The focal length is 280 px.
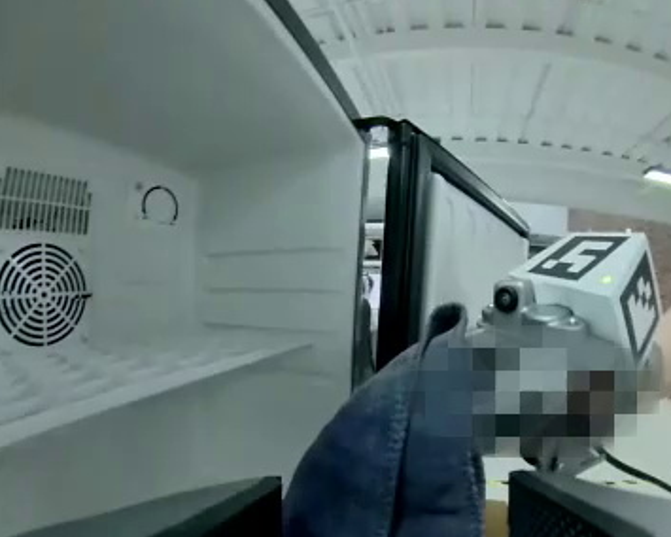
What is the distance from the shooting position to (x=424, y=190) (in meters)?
0.277

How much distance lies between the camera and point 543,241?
283.3cm

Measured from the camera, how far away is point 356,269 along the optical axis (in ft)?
0.892

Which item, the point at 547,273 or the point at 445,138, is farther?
the point at 445,138

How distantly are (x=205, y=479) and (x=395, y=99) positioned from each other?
303.1 cm

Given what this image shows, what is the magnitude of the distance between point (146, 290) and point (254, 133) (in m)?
0.191

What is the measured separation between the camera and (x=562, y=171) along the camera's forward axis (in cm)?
268.0

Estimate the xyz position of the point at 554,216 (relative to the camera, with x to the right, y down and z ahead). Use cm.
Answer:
(257.1, -75.3, 287.3)

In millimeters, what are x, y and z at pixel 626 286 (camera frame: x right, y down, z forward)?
(145, 1, 101)

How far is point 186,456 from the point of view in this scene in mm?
300

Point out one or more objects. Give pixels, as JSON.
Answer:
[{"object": "fan", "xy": [40, 295]}, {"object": "cloth", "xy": [388, 475]}]

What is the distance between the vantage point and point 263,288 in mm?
306

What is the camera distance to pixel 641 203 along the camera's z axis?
2.259 metres

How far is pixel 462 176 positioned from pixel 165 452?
1.587 feet

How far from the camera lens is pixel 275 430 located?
287 mm

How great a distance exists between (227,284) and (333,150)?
0.602 feet

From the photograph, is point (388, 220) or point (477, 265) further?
point (477, 265)
